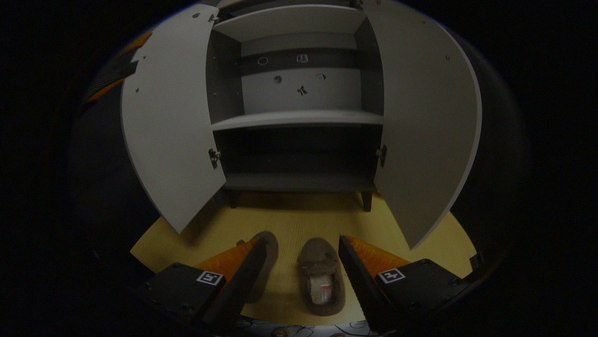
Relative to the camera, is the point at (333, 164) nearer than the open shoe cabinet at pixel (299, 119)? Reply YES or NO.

NO

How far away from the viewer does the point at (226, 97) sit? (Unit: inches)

17.8

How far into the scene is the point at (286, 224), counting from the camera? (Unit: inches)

16.4

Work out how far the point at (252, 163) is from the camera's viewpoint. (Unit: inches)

21.3

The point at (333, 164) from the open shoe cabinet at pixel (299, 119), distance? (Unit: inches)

8.9

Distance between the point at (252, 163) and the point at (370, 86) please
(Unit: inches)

20.4

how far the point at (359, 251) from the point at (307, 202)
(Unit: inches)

15.9

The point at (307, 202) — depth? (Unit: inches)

19.9

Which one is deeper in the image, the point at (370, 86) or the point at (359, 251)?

point at (370, 86)

